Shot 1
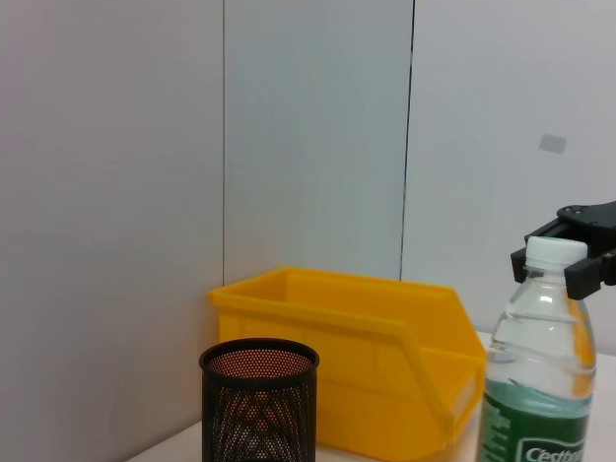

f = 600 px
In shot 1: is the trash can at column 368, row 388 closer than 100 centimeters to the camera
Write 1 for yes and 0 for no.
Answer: 1
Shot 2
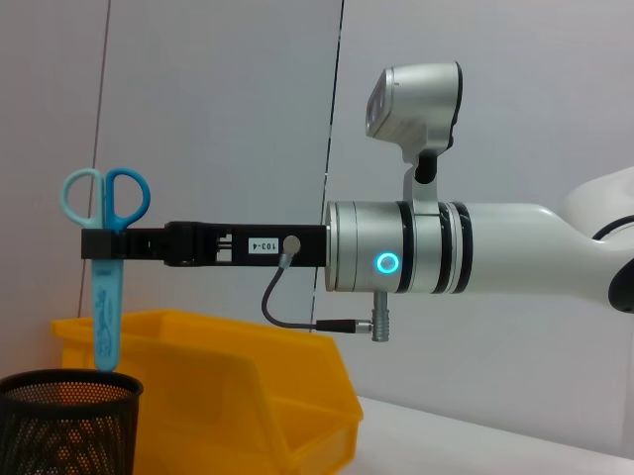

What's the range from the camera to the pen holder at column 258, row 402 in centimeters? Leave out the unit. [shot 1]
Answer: 38.1
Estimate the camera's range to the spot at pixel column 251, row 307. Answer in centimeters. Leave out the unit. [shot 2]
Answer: 74.3
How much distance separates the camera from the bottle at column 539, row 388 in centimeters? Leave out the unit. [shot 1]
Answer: 34.4
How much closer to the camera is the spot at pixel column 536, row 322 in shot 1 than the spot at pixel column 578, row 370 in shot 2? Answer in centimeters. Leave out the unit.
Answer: 36.4
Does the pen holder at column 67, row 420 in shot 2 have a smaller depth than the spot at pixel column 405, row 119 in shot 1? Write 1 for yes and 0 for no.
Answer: 1
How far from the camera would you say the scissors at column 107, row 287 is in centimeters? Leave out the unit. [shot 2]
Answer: 37.2
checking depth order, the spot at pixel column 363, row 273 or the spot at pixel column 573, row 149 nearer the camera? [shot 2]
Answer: spot at pixel column 363, row 273
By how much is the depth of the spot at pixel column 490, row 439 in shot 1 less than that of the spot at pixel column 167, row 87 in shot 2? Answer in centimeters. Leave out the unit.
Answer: 21.8
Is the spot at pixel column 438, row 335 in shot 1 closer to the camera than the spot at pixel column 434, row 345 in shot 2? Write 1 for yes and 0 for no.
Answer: 1
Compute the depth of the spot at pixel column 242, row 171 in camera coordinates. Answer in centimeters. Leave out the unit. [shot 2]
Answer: 69.7
